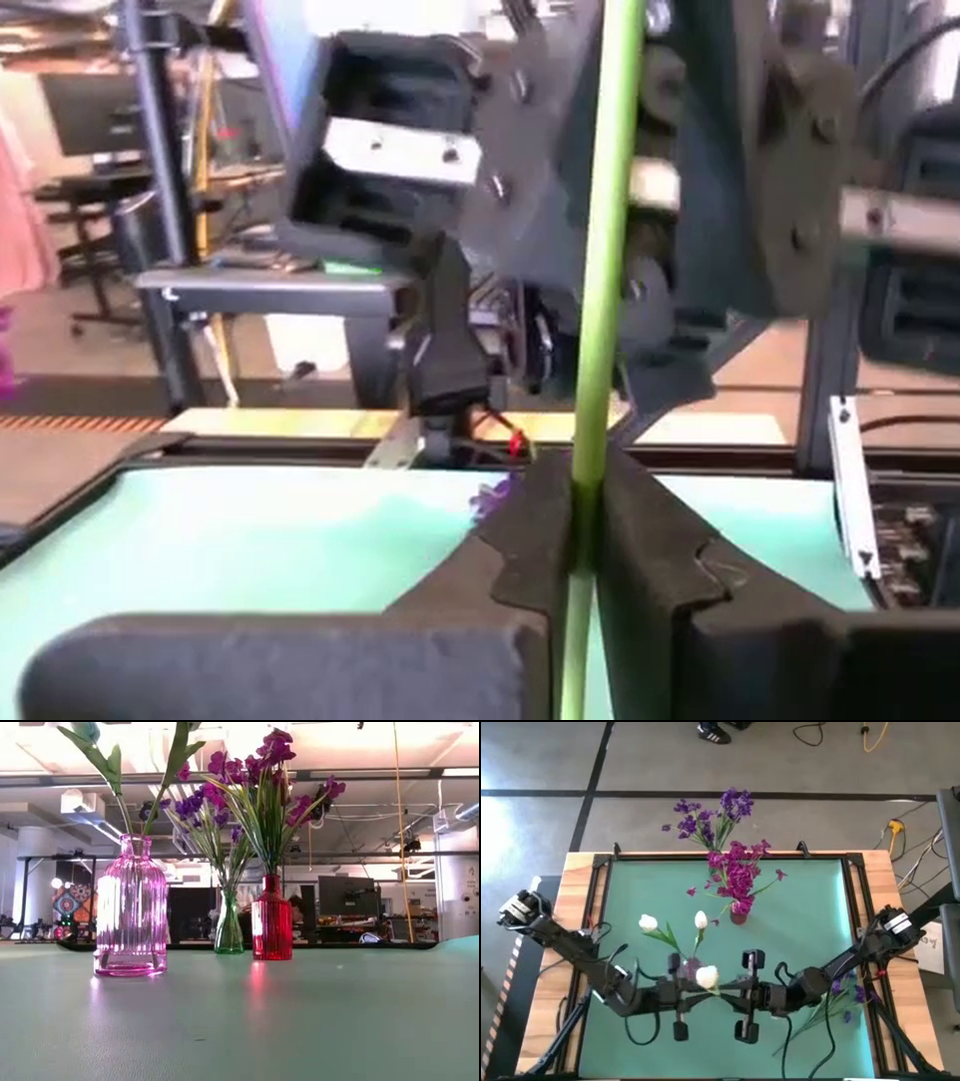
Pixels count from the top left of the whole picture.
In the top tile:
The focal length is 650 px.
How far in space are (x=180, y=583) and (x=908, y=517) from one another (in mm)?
662

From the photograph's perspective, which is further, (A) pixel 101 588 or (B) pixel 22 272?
(B) pixel 22 272

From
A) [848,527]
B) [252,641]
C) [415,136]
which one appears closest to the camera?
[252,641]

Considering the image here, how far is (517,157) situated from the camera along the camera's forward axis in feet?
0.470

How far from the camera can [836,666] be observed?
0.112 feet

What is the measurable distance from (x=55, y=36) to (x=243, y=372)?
358.1 centimetres

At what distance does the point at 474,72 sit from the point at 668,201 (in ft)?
0.213

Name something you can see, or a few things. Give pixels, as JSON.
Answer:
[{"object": "green stem", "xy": [595, 238]}]

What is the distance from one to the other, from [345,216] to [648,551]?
0.131 m

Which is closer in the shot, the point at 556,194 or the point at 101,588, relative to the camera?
the point at 556,194

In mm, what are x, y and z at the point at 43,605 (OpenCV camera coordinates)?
(-356, 200, 541)

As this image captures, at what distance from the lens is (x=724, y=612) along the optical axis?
0.055 m

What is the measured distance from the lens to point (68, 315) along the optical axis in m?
4.502

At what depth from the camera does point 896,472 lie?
0.601 metres

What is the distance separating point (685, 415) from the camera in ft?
2.453

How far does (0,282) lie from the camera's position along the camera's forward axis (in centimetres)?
503.7

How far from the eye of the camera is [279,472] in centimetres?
67.0

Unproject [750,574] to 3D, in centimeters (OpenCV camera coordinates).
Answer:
(2.7, 2.1, 6.3)
